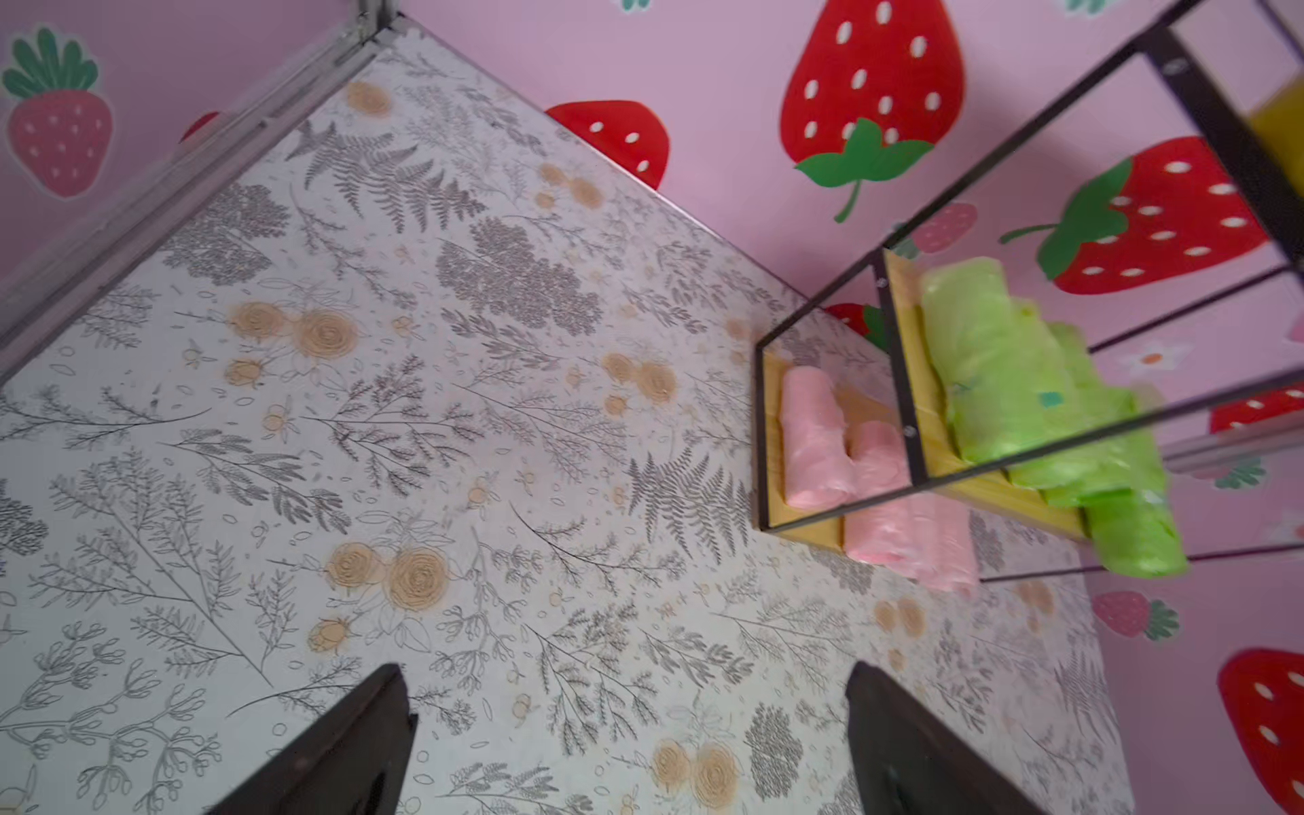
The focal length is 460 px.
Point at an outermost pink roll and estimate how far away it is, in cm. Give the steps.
Pixel: (817, 465)
Opposite edges: (811, 366), (821, 509)
Size in pixels = √((821 - 811)² + (509 - 366)²) = 143 px
Real size ≈ 13.9 cm
Depth = focal length · real size / size in pixels = 460 · 13.9 / 143 = 44.7 cm
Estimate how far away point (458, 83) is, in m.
0.480
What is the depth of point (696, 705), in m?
0.353
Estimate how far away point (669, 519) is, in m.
0.401
